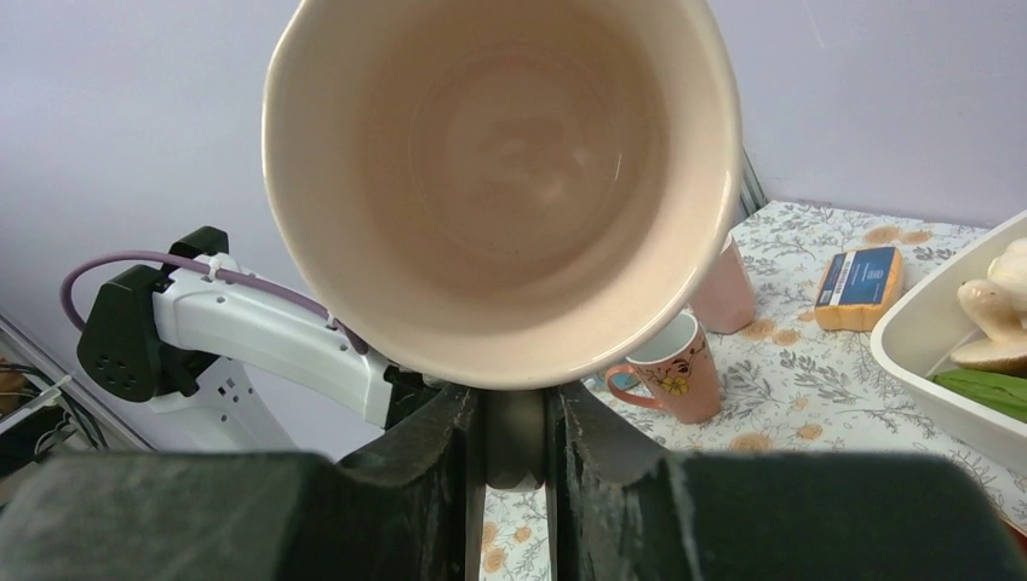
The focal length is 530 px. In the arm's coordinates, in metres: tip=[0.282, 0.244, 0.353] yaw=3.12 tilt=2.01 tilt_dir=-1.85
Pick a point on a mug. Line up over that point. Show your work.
Mug: at (672, 366)
Spot straight below the gripper: (515, 360)
Gap right in the picture ~ 0.044 m
Gap up in the picture ~ 0.316 m
Picture right, in the arm's axes = (cos(yaw), sin(yaw)) = (cos(3.12), sin(3.12)) = (-1.000, 0.022)
Picture up, in the arm's axes = (-sin(yaw), cos(yaw)) = (-0.022, -1.000)
Move = gap right * picture right + gap up * picture up = 0.044 * (-1.000, 0.022) + 0.316 * (-0.022, -1.000) = (-0.051, -0.315) m
Goal = tip + move = (0.282, 0.244) + (-0.051, -0.315) = (0.231, -0.071) m
Distance to move = sqrt((-0.051)**2 + (-0.315)**2) = 0.319 m
Lined up before moving (within 0.02 m)? 0.319 >= 0.02, so no
